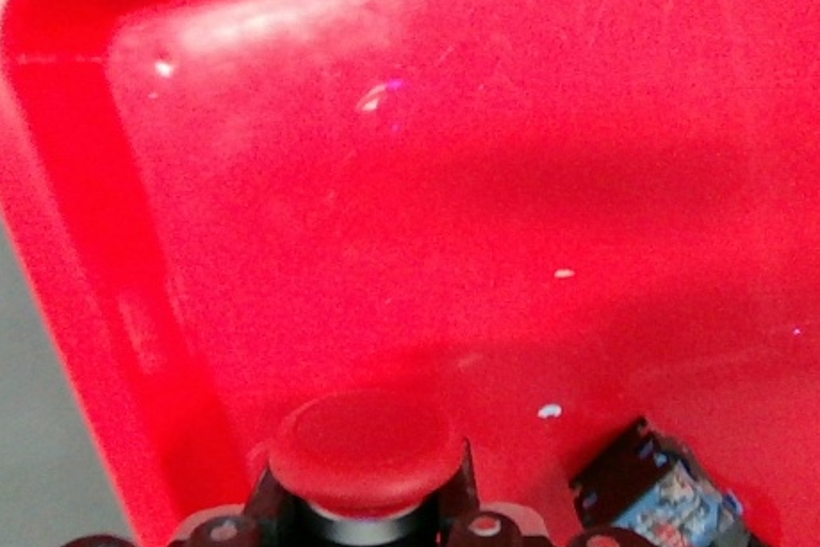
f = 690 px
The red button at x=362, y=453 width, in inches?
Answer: 1.5 in
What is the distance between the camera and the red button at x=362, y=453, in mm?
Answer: 129 mm
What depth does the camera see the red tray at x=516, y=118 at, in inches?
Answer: 7.3 in
